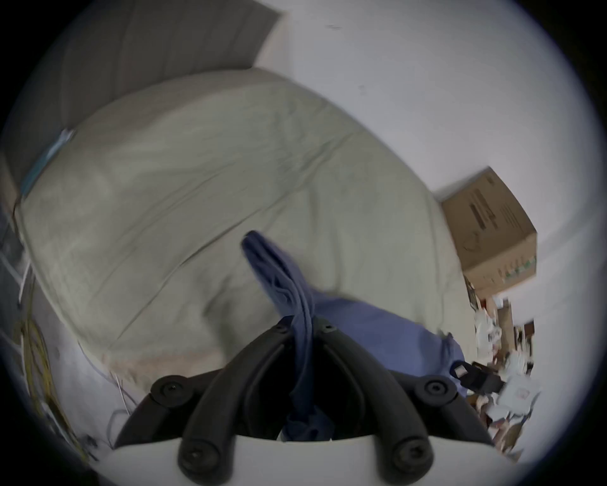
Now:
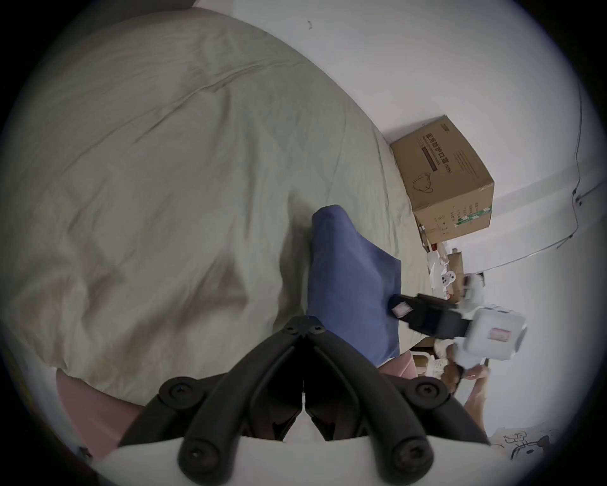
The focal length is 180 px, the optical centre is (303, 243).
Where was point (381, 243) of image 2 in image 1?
[428, 317]
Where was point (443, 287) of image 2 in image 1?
[489, 345]
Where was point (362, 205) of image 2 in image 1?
[415, 282]
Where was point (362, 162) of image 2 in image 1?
[416, 237]
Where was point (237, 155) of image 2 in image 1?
[326, 256]
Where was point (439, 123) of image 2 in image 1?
[484, 177]
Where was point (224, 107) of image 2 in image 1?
[312, 208]
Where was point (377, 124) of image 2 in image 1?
[429, 184]
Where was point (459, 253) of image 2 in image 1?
[509, 306]
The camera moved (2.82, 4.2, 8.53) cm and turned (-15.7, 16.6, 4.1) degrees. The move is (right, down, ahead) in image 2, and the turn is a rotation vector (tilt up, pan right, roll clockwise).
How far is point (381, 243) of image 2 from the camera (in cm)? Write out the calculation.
Match in image 1: (428, 317)
Lens distortion: too large to triangulate
Depth by eye ~ 36.3 cm
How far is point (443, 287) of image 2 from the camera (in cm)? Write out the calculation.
Match in image 1: (489, 345)
Lens distortion: too large to triangulate
Depth by eye ~ 74.3 cm
